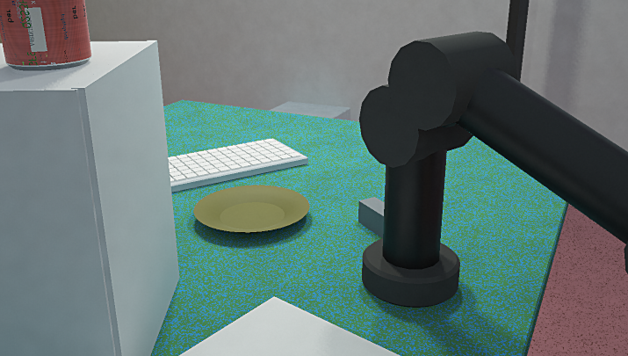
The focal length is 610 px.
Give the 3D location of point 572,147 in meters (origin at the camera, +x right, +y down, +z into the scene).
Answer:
(0.211, -0.025, 0.503)

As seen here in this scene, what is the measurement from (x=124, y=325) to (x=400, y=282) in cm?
28.2

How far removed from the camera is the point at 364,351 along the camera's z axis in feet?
1.74

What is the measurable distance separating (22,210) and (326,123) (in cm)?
90.8

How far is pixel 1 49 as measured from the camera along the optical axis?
1.850 ft

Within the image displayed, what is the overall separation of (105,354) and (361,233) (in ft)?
1.33

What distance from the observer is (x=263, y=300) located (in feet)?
2.16

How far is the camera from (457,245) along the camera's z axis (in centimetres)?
77.4

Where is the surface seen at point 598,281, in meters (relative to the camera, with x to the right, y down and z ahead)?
(1.005, 0.366, 2.186)

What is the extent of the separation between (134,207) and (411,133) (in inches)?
10.27

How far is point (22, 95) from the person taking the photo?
1.315 feet

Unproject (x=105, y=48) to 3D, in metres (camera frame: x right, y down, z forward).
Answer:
(-0.195, -0.121, 0.561)

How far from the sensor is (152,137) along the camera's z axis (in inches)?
22.92

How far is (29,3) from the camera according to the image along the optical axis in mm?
442

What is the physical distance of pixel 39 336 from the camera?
1.542 feet

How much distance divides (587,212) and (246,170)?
0.59 meters

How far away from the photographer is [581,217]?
2684 millimetres
